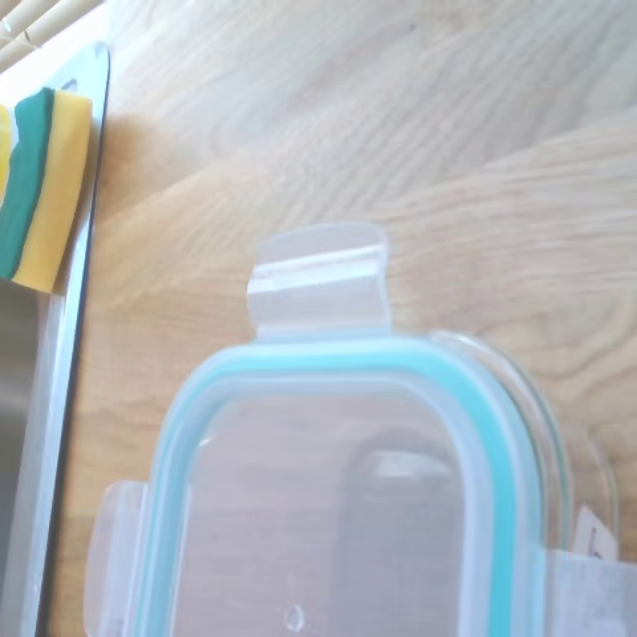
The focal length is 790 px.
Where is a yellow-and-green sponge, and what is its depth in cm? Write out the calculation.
Position in the image: (41, 179)
Edges: (20, 282), (59, 90)
Apparent span = sqrt((59 - 20)^2 + (282 - 90)^2) = 196 px
Physical span: about 10.2 cm
Depth = focal length * physical span / apparent span = 790 * 10.2 / 196 = 41.1 cm
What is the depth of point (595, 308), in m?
0.212
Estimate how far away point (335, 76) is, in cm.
30.9
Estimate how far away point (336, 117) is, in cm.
30.4
